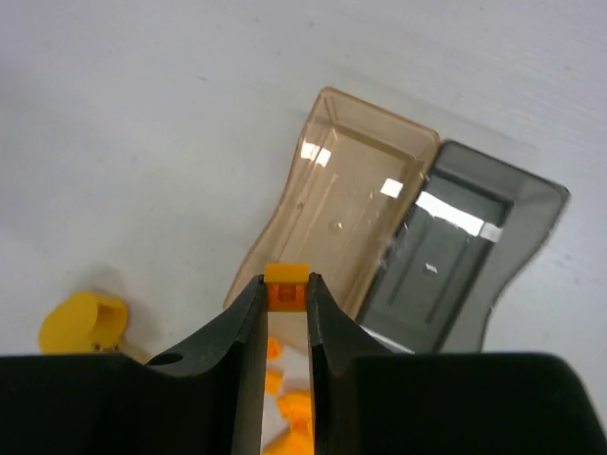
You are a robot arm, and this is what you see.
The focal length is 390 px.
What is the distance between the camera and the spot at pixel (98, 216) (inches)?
Roughly 13.3 inches from the viewpoint.
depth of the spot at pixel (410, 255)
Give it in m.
Estimated at 0.299 metres.
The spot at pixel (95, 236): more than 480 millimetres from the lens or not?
No
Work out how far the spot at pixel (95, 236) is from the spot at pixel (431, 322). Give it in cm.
Estimated: 29.2 centimetres.
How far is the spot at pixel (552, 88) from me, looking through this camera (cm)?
28.4 centimetres, roughly.
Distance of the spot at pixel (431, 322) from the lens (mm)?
296 millimetres.
